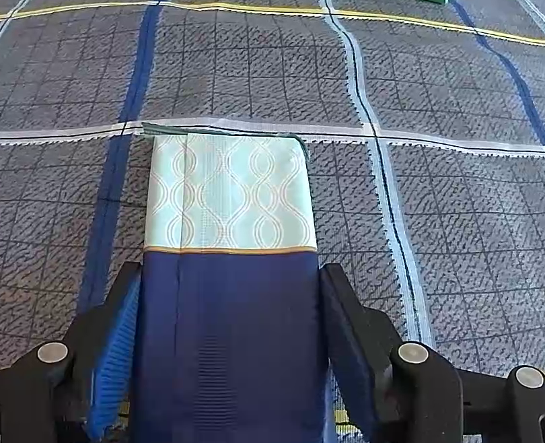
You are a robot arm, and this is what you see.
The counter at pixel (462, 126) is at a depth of 17.9 cm.
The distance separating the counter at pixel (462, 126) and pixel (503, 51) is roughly 9.7 cm.
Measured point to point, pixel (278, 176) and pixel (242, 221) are 2.1 cm apart.
